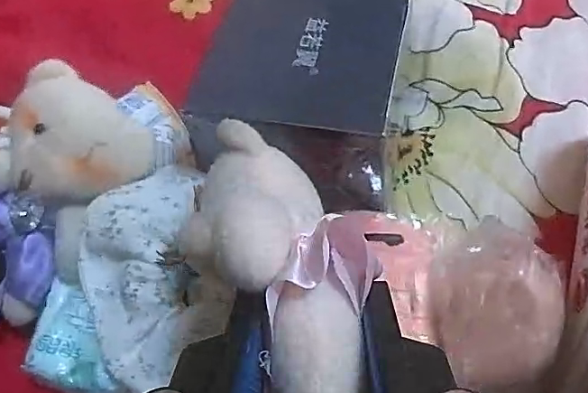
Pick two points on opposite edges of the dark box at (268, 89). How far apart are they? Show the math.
Physical size ≈ 7.2 cm
Opposite edges: (194, 81), (390, 104)
Size in the image = √((390 − 194)² + (104 − 81)²) = 197 px
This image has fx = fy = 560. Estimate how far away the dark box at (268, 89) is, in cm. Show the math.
Depth = focal length × physical size ÷ size in the image = 560 × 7.2 ÷ 197 = 20.5 cm
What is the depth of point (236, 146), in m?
0.161
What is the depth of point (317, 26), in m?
0.210
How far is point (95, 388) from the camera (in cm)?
17.6
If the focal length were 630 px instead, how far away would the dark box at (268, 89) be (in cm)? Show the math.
Depth = focal length × physical size ÷ size in the image = 630 × 7.2 ÷ 197 = 23.0 cm
